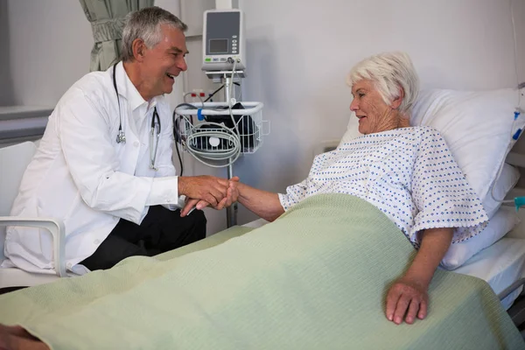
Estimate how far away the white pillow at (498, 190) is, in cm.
201.0
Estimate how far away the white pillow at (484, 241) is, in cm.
188.6
